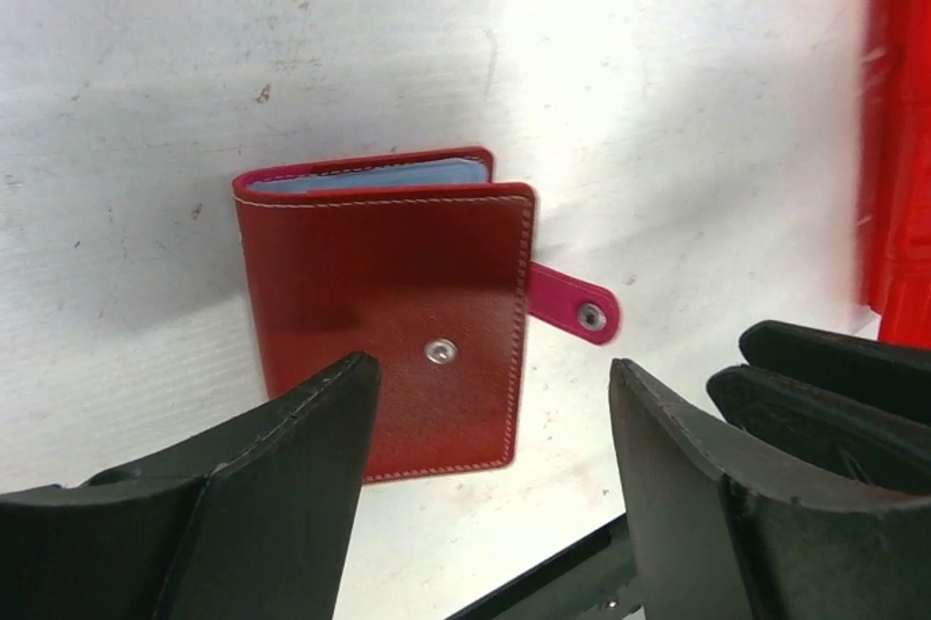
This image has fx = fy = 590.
Question: Align with the short pink-red strap: left or right? Tell me briefly.
Answer: Right, that's it.

Question: How far in the gripper's pointing direction does the short pink-red strap lie beyond the fingertips? Tell me briefly.
Answer: Approximately 4.6 cm.

